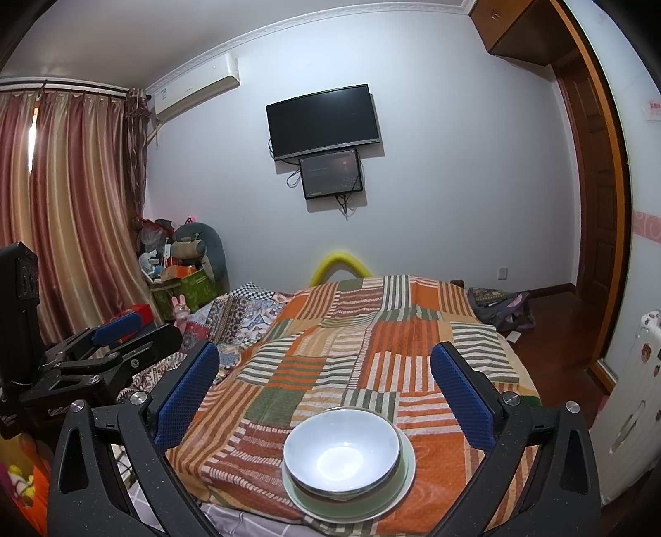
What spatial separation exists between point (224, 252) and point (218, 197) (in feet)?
1.499

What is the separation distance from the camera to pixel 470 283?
171.7cm

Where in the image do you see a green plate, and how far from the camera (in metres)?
(407,475), 0.254 metres

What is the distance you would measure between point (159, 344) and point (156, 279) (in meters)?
1.912

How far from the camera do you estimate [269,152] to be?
168.9 cm

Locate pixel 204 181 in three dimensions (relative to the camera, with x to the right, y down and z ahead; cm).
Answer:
(-97.7, -77.1, 183.7)

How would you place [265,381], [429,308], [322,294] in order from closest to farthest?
[265,381], [429,308], [322,294]

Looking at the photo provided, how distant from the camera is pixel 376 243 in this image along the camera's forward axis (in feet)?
5.763

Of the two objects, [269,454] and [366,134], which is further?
[366,134]

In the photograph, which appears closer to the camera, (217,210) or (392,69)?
(392,69)

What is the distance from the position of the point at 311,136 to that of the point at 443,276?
1.362m

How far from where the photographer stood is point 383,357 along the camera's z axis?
0.520m

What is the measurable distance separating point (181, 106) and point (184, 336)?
6.347 feet

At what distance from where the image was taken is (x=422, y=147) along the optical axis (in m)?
1.493

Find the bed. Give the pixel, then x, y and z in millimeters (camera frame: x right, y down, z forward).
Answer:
(372, 331), at (127, 145, 642)

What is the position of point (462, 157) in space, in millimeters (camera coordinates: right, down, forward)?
(964, -817, 1454)

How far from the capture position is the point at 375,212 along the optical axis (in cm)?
169.3

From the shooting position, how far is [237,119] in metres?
1.644

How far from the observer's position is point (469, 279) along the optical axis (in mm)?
1708
